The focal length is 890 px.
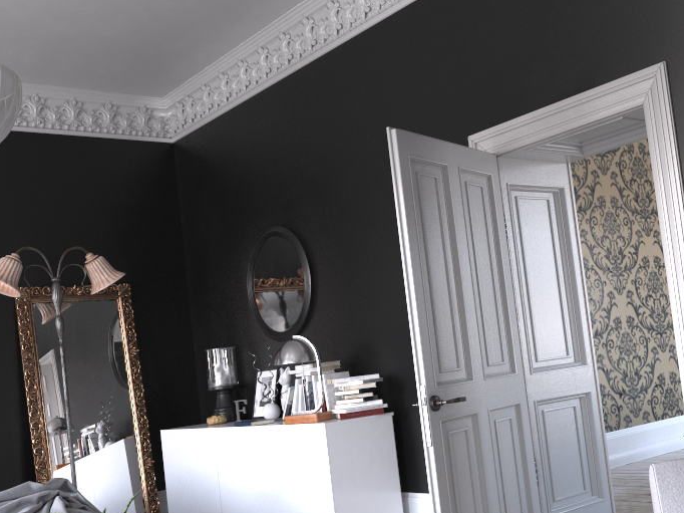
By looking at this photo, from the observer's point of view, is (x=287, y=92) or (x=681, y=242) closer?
(x=681, y=242)

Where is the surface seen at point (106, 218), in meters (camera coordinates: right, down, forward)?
(-2.09, -0.33, 8.13)

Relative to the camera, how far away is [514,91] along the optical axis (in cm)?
517

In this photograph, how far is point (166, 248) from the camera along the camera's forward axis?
8424mm

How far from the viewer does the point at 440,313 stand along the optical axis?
4.55 metres

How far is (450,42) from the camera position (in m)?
5.59

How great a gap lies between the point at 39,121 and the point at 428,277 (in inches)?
184

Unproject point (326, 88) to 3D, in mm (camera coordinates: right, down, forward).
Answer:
(-109, -1230, 6652)

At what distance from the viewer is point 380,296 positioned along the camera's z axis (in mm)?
6176

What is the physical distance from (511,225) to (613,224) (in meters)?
3.81

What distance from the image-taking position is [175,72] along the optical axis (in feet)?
25.9

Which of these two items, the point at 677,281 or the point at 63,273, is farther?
the point at 63,273

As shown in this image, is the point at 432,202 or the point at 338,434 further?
the point at 338,434

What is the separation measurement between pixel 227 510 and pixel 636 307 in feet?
15.0

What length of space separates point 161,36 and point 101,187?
1.71 meters

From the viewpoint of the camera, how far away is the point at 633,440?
834 cm

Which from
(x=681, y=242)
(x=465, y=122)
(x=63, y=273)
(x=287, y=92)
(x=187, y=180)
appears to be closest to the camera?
(x=681, y=242)

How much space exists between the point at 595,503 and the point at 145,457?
4.05 meters

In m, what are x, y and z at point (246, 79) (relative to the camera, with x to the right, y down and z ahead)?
(-0.78, -1.44, 7.46)

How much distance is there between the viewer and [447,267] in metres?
4.66

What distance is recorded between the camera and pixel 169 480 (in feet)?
24.2

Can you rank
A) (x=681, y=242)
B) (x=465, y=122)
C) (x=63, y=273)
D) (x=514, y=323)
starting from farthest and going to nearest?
1. (x=63, y=273)
2. (x=465, y=122)
3. (x=514, y=323)
4. (x=681, y=242)

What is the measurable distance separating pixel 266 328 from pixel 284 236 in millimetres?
800
